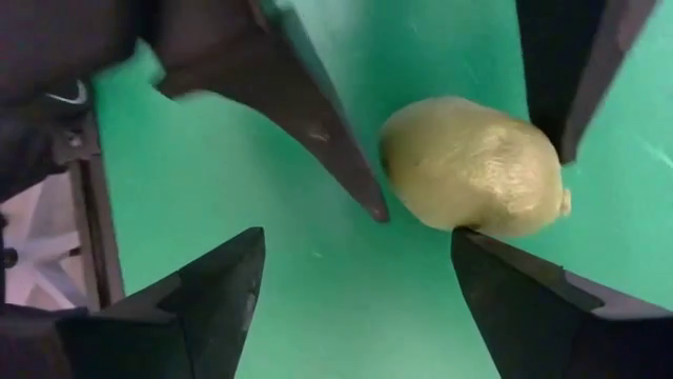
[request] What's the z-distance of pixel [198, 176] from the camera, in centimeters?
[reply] around 16.5 centimeters
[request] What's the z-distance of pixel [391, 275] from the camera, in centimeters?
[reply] around 14.7 centimeters
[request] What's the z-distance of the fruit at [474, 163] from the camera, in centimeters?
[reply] around 9.9 centimeters
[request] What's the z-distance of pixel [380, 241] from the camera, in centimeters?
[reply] around 14.9 centimeters
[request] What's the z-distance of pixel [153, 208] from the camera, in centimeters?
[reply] around 16.8 centimeters
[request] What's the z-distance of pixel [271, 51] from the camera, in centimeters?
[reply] around 7.8 centimeters
